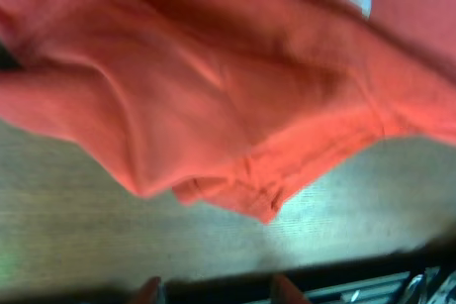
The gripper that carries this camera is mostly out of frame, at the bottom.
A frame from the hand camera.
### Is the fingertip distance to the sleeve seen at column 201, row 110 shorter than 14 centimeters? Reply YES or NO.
YES.

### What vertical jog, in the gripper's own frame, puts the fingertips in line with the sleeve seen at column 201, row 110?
Up: 3.5 centimeters.

